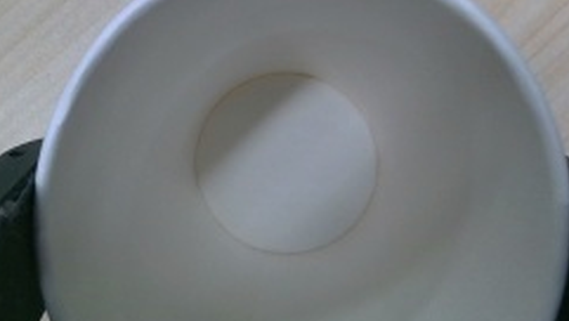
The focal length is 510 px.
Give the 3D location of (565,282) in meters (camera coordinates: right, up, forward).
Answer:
(0.040, -0.017, 0.080)

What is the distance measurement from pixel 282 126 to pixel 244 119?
1.2 cm

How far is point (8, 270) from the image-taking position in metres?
0.067

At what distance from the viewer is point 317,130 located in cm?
15.5

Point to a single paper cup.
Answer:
[303,190]

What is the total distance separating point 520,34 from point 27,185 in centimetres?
14.9

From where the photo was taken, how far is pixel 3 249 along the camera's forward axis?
0.216ft

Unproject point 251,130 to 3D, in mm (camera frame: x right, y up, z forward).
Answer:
(-11, 9, 157)

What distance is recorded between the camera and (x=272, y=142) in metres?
0.157

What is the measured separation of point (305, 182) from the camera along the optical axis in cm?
15.9

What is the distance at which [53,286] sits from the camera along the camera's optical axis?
2.99 inches

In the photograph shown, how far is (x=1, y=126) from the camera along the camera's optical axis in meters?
0.163

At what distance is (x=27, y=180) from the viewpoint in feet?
0.246
